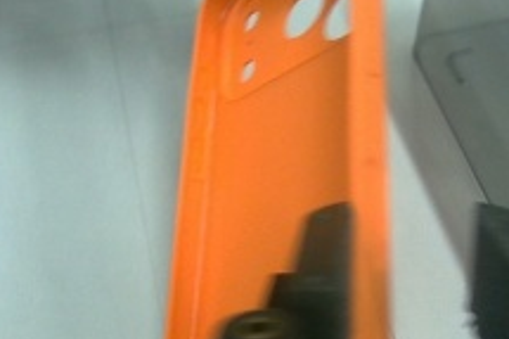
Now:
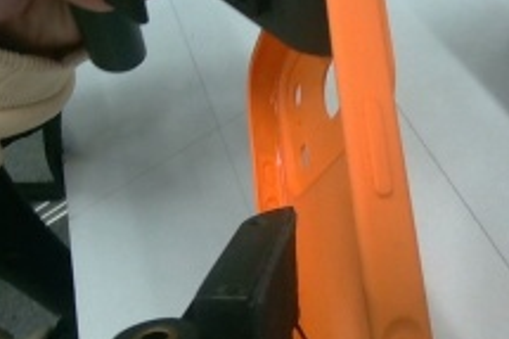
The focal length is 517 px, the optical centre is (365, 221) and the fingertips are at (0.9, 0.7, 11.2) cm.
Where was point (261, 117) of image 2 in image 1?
[211, 26]
